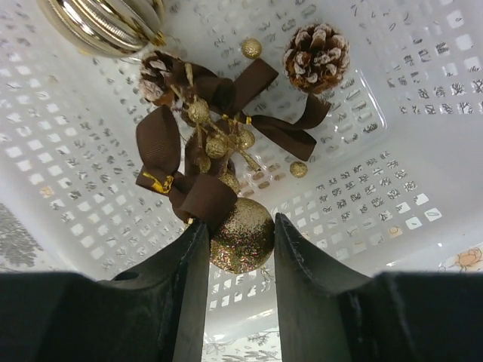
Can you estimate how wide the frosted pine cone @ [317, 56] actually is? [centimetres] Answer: Around 3.9 cm across.
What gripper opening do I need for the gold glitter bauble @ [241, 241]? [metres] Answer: I'd say 0.028 m.
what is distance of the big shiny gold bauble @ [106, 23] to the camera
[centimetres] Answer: Estimated at 17.1 cm.
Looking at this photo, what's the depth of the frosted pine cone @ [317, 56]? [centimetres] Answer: Approximately 17.7 cm.
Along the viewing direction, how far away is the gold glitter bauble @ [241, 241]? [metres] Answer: Approximately 0.136 m.
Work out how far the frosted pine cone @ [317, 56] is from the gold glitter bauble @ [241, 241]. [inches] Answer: Around 4.7 in.
